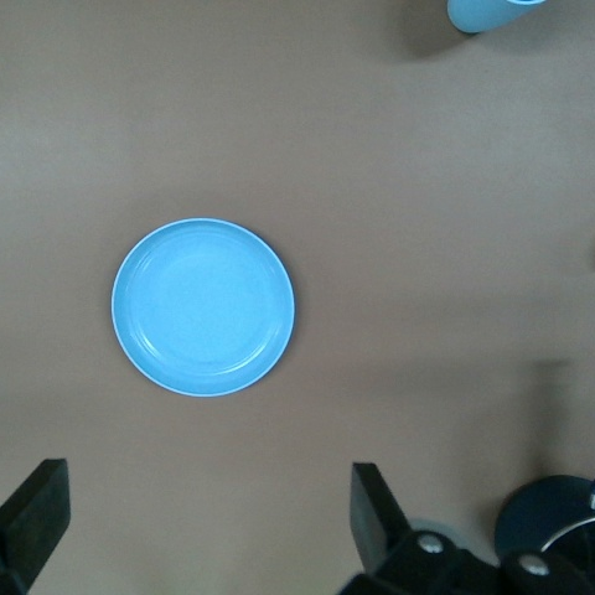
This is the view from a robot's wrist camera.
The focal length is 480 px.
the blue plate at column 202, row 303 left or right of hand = Left
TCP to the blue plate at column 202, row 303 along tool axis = 38.3 cm
